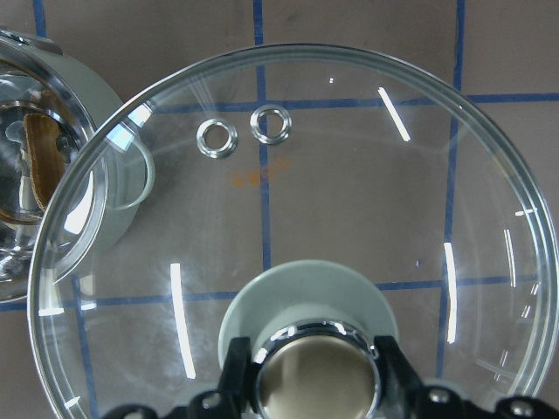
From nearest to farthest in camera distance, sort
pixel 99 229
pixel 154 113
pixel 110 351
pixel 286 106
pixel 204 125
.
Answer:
pixel 154 113 < pixel 204 125 < pixel 99 229 < pixel 286 106 < pixel 110 351

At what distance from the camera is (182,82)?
177 millimetres

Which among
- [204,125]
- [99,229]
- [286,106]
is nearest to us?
[204,125]

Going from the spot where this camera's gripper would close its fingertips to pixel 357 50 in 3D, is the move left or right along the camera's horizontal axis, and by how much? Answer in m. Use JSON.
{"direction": "right", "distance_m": 0.021}

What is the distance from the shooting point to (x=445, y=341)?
0.499 meters

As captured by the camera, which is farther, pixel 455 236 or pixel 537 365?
pixel 455 236

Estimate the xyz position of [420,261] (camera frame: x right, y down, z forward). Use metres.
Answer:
(0.178, 0.072, 0.529)

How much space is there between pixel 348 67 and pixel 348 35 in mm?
321

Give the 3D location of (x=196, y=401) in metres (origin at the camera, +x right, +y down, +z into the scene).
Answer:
(-0.024, 0.053, 0.109)

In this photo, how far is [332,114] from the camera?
0.457m

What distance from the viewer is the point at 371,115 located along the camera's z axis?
1.449 feet

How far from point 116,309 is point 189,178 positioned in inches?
7.08

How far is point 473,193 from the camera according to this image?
46.2cm

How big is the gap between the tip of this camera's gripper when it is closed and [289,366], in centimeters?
3.4

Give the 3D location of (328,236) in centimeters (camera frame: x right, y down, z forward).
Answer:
(5.6, 3.7, 51.3)

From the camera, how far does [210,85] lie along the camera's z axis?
7.18 inches

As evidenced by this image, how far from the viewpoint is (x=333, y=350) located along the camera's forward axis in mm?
129

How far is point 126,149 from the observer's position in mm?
189

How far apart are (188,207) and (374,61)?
36.0 cm

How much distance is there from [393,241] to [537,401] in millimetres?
425

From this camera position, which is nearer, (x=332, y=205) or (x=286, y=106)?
(x=286, y=106)

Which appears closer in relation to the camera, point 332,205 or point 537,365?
point 537,365

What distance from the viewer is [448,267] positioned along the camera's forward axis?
50.9cm

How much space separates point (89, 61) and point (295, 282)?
423mm

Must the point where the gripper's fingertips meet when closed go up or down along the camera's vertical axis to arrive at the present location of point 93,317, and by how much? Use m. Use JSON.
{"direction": "down", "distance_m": 0.071}

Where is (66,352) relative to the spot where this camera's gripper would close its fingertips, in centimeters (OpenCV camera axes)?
(-11.4, 0.9, 3.1)
